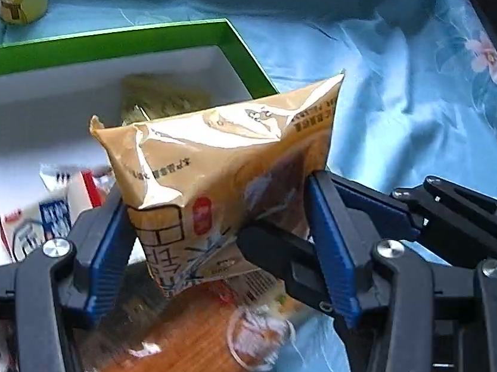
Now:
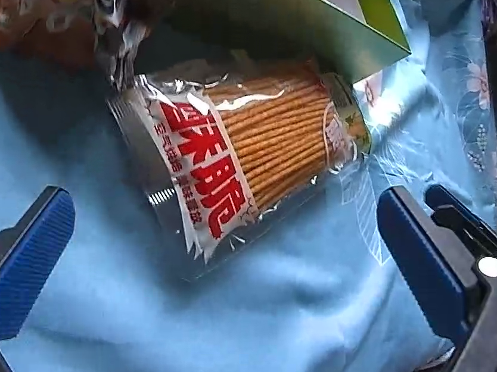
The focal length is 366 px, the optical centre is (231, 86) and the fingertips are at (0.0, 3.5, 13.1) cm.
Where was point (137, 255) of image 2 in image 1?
out of view
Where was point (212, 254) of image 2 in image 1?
out of view
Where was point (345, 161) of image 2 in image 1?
[282, 344]
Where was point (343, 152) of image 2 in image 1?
[272, 344]
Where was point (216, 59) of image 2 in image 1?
[107, 326]
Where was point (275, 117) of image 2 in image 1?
[168, 370]
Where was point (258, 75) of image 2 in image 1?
[153, 326]
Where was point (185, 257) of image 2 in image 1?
out of view
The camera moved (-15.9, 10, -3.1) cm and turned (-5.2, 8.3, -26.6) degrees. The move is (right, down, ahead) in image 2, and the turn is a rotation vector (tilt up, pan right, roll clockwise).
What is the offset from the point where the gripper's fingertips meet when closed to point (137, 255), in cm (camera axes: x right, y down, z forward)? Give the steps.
Same point in image 1: out of view, so can't triangulate
Depth by eye ≈ 14.9 cm
Right of the camera ≈ -4.3 cm
Down from the camera ≈ 7.7 cm
From the fingertips = (right, down, depth) − fingertips = (-4.3, 7.7, 14.9) − (0.0, 3.5, 13.1) = (-4.3, 4.2, 1.8) cm
Between the fingers? no
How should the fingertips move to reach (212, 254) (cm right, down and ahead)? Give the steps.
Same point in image 1: out of view, so can't triangulate
Depth by eye ≈ 15.4 cm
Right of the camera ≈ -0.9 cm
Down from the camera ≈ 7.7 cm
From the fingertips = (right, down, depth) − fingertips = (-0.9, 7.7, 15.4) − (0.0, 3.5, 13.1) = (-0.9, 4.2, 2.3) cm
Between the fingers? no
